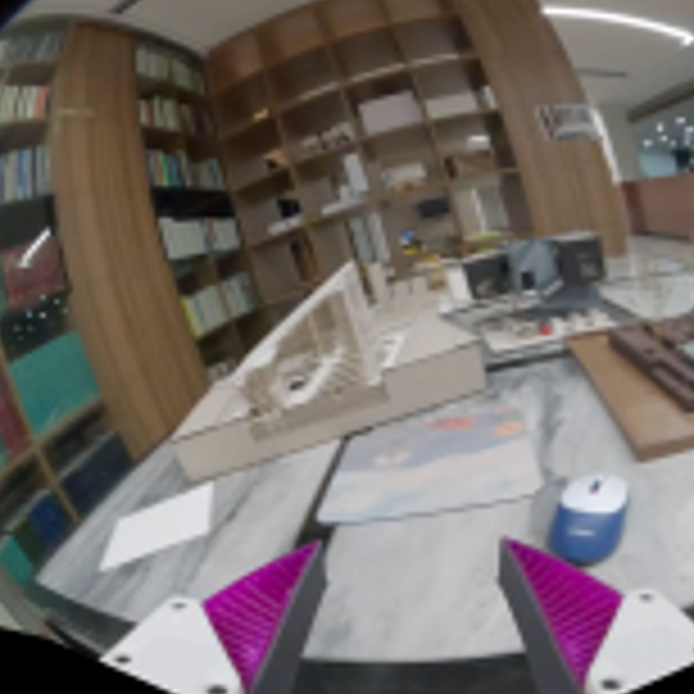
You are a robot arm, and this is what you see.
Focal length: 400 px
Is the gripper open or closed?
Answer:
Open
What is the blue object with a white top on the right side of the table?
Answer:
A computer mouse
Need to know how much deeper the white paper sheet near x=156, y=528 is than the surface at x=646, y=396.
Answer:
3.8 inches
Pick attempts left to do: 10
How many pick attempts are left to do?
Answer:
10 pick attempts
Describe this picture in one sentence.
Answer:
A gripper with magenta pads reaches over a marble-patterned table holding architectural-looking models and other items, with wooden bookshelves behind.
